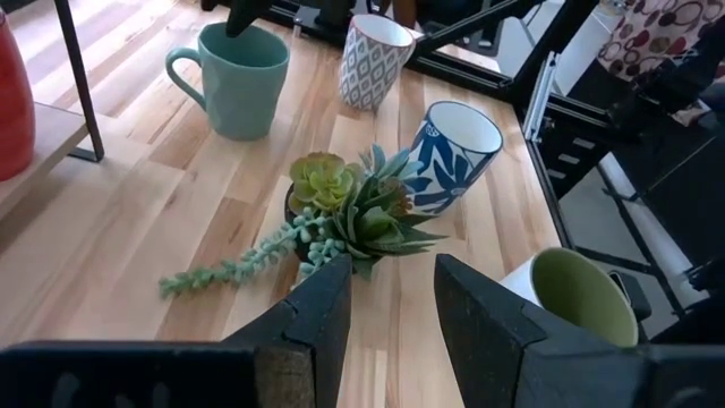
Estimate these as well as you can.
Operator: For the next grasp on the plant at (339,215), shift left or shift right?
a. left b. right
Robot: a
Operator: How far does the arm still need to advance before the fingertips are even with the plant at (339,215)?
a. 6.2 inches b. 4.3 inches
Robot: a
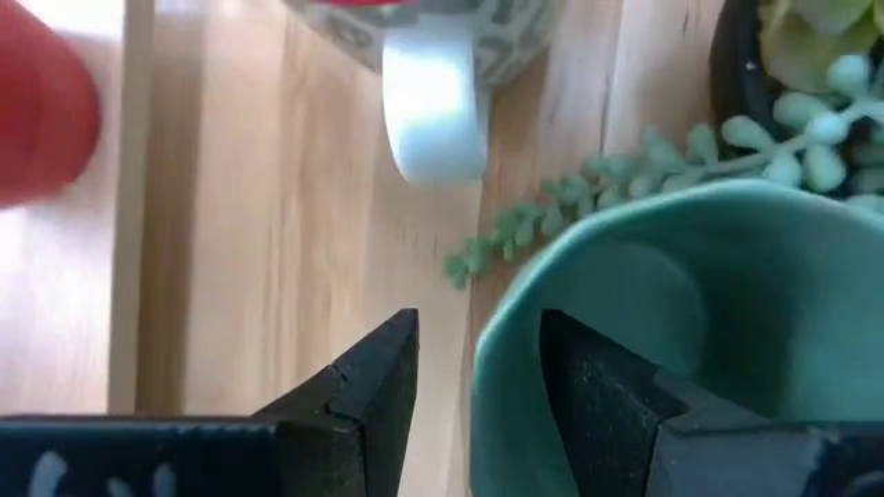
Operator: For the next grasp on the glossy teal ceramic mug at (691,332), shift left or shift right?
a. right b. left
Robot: a
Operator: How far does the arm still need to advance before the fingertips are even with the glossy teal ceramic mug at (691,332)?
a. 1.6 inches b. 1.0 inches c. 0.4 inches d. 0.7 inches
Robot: a
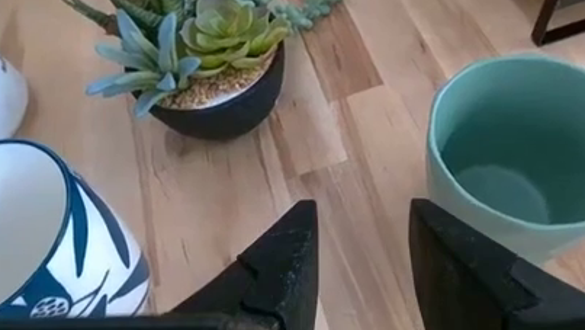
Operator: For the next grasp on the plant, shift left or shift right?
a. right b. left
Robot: b
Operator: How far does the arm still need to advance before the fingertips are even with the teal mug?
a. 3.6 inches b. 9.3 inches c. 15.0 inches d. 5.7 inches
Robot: d
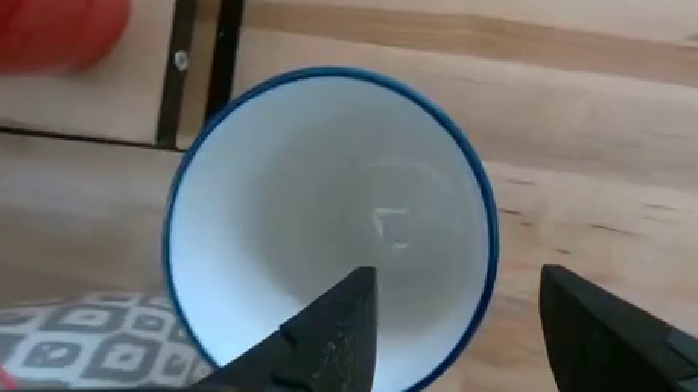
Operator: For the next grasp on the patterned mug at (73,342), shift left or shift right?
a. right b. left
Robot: b
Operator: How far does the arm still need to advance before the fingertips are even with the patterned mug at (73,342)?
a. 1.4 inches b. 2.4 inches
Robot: a
